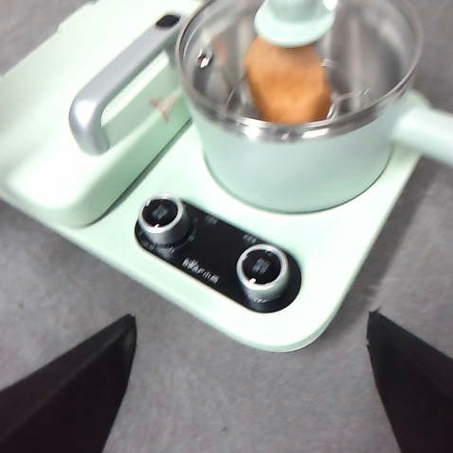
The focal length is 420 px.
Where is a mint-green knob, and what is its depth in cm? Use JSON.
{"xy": [285, 23], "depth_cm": 25.8}
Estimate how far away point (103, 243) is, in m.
0.323
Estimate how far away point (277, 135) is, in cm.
24.8
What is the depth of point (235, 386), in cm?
31.4
